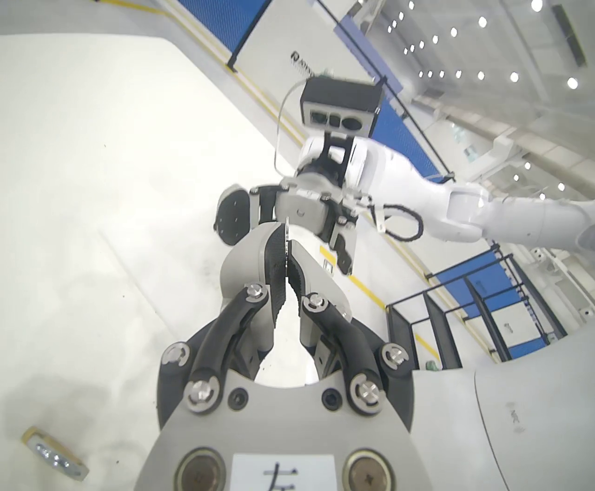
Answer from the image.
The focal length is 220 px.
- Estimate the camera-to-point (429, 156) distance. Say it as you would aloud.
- two hundred forty-two centimetres
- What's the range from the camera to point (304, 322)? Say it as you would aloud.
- nine centimetres
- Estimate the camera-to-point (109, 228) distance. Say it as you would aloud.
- twenty-three centimetres
